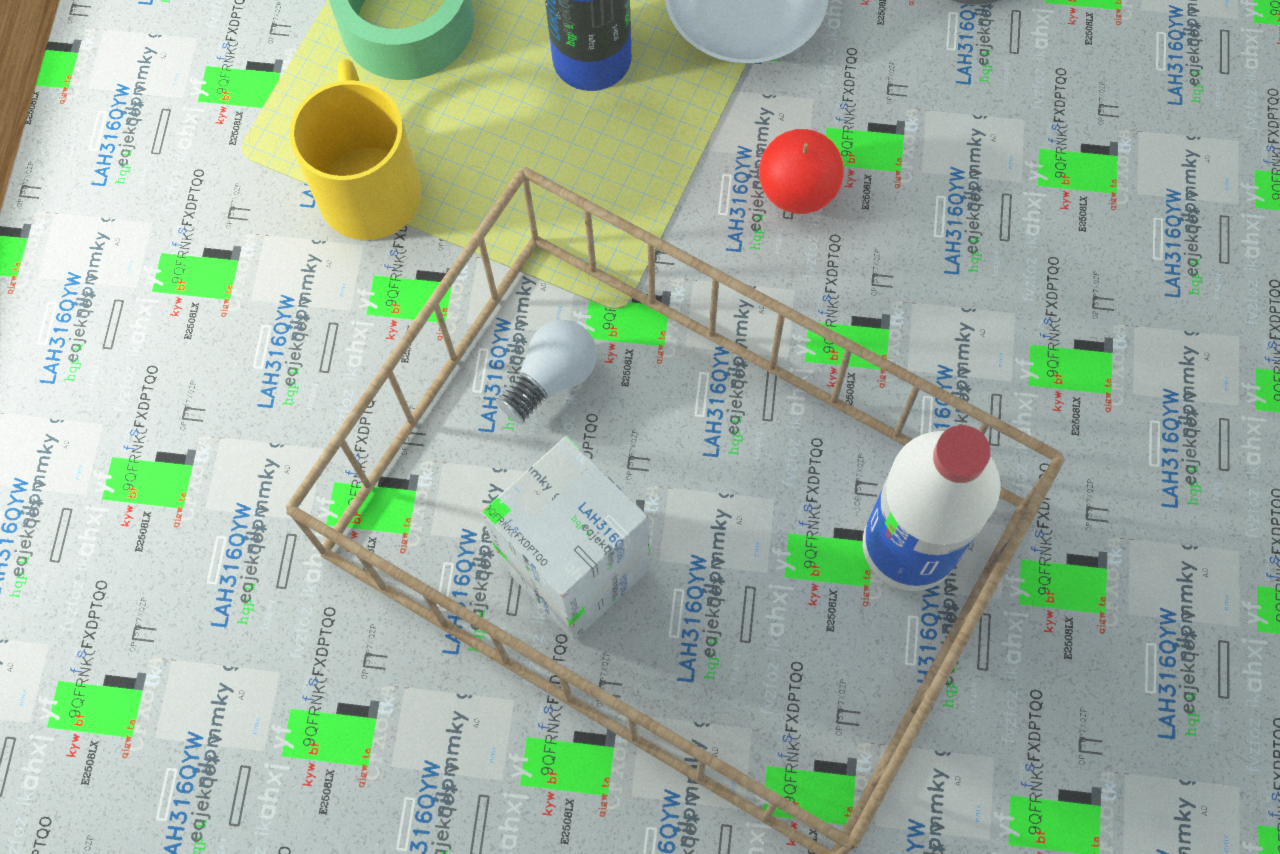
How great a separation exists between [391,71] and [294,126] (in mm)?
132

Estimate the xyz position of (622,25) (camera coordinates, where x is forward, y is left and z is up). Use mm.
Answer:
(1133, 12, 285)

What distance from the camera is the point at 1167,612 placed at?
1.059 meters

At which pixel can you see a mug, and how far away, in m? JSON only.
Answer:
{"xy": [352, 145], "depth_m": 1.166}

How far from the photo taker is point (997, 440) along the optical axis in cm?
110.0

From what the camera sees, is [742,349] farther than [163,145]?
No

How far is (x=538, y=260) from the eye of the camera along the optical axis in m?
1.147

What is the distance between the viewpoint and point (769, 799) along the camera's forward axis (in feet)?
2.995

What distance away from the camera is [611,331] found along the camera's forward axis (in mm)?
1130

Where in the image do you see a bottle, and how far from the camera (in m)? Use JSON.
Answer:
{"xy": [931, 507], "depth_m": 0.919}

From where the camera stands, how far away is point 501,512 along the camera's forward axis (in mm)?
952

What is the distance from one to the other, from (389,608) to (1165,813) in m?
0.519

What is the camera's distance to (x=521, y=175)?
1.046 m

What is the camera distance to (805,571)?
107.1 centimetres

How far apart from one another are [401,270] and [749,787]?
45.9cm

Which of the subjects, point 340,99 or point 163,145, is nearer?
point 340,99

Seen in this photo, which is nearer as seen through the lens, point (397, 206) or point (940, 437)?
point (940, 437)

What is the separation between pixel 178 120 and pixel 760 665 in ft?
1.933

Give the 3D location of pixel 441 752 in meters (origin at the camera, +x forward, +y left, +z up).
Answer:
(1.035, 0.129, -0.211)
